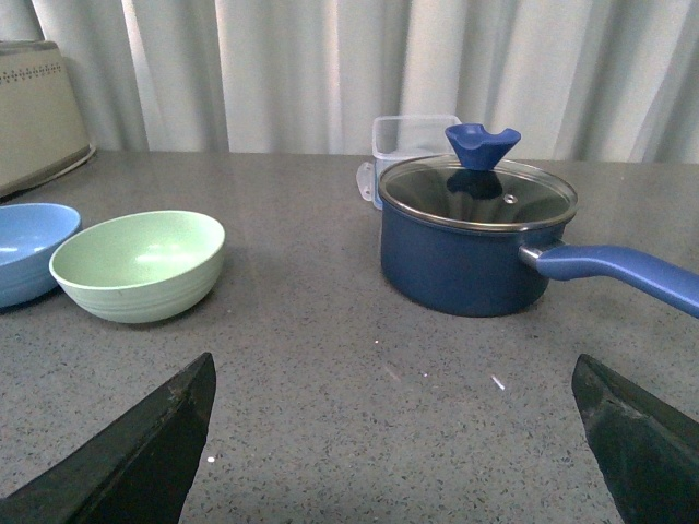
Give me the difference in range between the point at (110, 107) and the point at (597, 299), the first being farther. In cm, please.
38.3cm behind.
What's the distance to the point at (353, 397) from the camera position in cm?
Around 29.2cm.
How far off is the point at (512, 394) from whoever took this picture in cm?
That's 29.3cm.
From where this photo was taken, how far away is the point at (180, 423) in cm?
8.0cm.
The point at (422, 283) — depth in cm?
36.6cm, roughly.
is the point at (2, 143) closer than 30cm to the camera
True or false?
false
